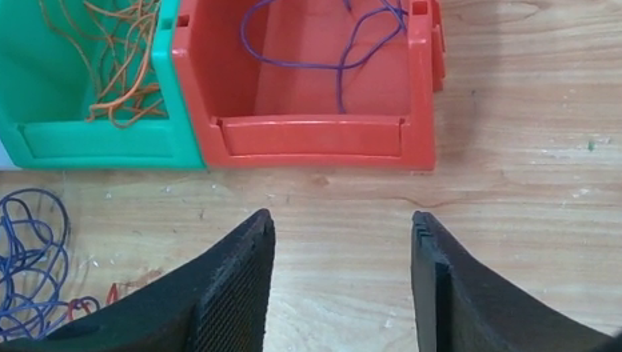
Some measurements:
Q: Is the spot at pixel (617, 284) less than 10 centimetres from the camera?
A: no
Q: Q: distance between the spot at pixel (15, 62) and the spot at pixel (143, 268) (cm)? No need to be exact.
A: 13 centimetres
Q: Find the depth of the spot at pixel (15, 62). Give it in cm. No need to be exact.
A: 33 centimetres
Q: How far into the scene is the spot at pixel (55, 95), counting from the camera (cm)? No need to be exact.
A: 36 centimetres
Q: Could you check if the spot at pixel (278, 143) is closer to the camera than 50 centimetres?
A: yes
Q: Please tell me the depth of the spot at pixel (143, 268) as seen from the camera. Give it in cm. No need to be exact.
A: 34 centimetres
Q: At what distance from the camera does the spot at pixel (575, 247) appear (cm)? No need to be exact.
A: 27 centimetres
Q: Depth reading at the spot at pixel (264, 184) (cm)? No need to be exact.
A: 33 centimetres
